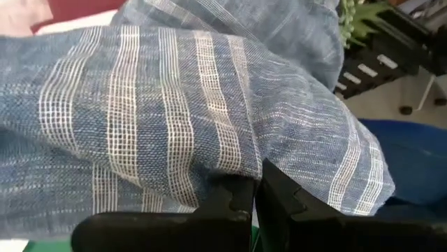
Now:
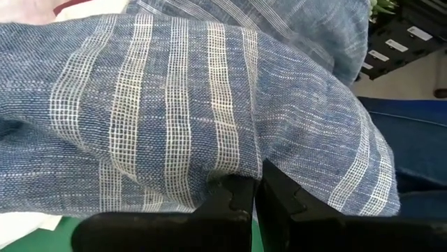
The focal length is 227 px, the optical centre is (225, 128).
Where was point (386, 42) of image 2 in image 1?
[358, 66]
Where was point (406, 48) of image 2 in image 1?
[376, 73]
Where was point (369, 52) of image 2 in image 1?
[343, 74]
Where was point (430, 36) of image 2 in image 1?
[396, 65]
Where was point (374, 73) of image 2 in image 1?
[348, 93]
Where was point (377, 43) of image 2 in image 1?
[351, 66]
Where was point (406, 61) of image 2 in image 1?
[376, 84]
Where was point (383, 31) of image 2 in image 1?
[356, 57]
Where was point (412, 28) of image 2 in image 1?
[381, 56]
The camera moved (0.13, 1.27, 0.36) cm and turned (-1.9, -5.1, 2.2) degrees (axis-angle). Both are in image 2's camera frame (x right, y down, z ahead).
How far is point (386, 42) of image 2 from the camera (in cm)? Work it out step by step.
Match in image 1: (358, 66)
Lens distortion: small
With the camera's turn undone = (358, 66) rotated by (1.9, 5.1, -2.2) degrees = (385, 48)
Disparity in y = 48 − 42 = 6 px, too small to triangulate
Depth by eye ≈ 45.5 cm
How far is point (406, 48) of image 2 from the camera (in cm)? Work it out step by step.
Match in image 1: (376, 73)
Lens distortion: small
With the camera's turn undone = (376, 73) rotated by (1.9, 5.1, -2.2) degrees = (406, 54)
Disparity in y = 54 − 48 = 6 px, too small to triangulate
Depth by eye ≈ 45.1 cm
